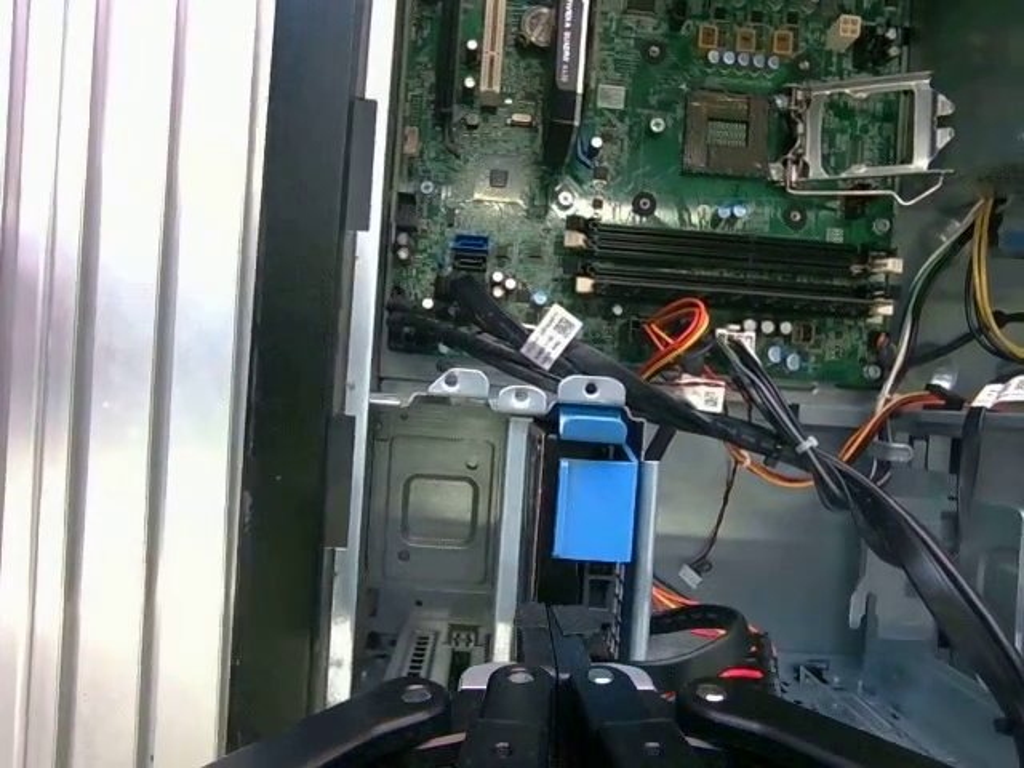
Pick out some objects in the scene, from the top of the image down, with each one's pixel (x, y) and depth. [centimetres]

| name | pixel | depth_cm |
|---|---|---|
| metal CPU socket bracket | [805, 103] | 30.3 |
| green computer motherboard | [682, 127] | 30.7 |
| orange wire | [668, 348] | 24.0 |
| orange wire | [852, 447] | 29.3 |
| blue plastic latch | [597, 498] | 16.5 |

